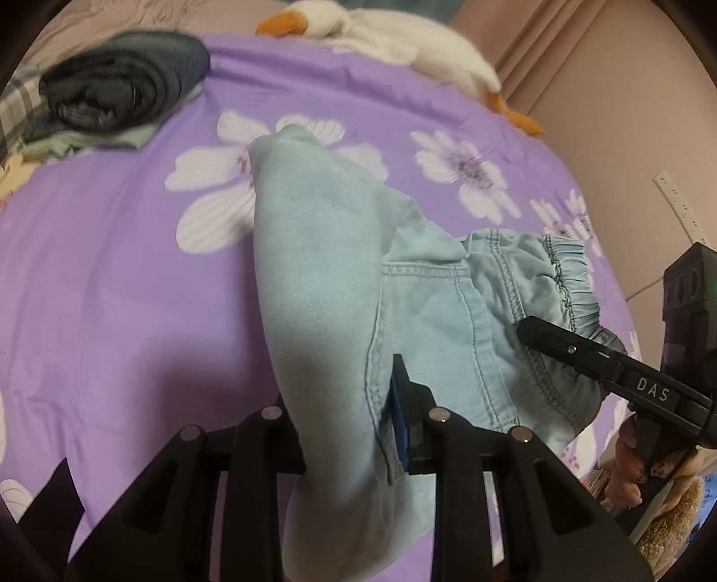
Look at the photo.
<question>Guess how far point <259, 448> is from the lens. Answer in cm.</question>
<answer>Close to 6.0 centimeters.</answer>
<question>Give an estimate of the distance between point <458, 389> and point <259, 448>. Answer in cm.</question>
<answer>Approximately 11.6 centimeters.</answer>
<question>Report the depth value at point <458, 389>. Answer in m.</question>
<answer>It's roughly 0.141 meters from the lens.</answer>
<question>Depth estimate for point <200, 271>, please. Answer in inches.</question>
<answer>The depth is 6.6 inches.</answer>
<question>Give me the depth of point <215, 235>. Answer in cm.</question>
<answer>Depth: 18.7 centimeters.</answer>
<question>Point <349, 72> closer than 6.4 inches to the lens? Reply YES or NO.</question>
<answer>NO</answer>
